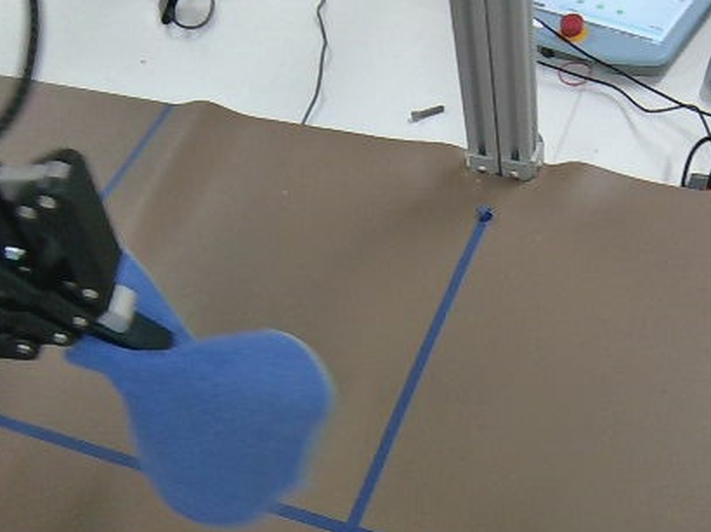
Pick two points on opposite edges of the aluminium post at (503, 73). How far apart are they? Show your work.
True span: about 6.7 cm
Edge pixels: (458, 76), (536, 71)
Span in pixels = sqrt((536 - 458)^2 + (76 - 71)^2) = 78 px
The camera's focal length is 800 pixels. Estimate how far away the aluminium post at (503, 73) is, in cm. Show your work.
Distance = focal length * true span / span in pixels = 800 * 6.7 / 78 = 68.7 cm
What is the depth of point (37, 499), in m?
0.652
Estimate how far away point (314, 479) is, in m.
0.633
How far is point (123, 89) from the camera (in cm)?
110.6
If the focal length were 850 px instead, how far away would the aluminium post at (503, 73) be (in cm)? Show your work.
Distance = focal length * true span / span in pixels = 850 * 6.7 / 78 = 73.0 cm
